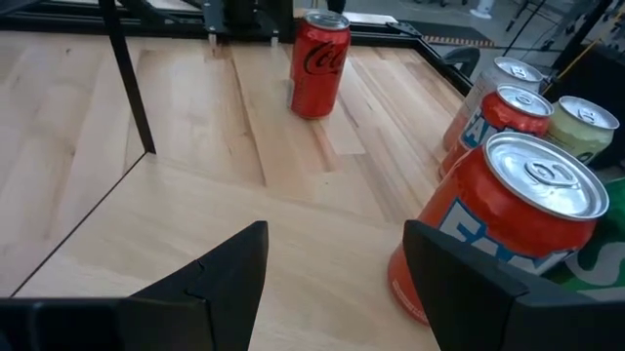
Looking at this frame, should the TCP go left to align with the soda can at [498, 229]? no
Would the gripper still be short of the soda can at [498, 229] after advancing 5 centimetres in the direction it points? no
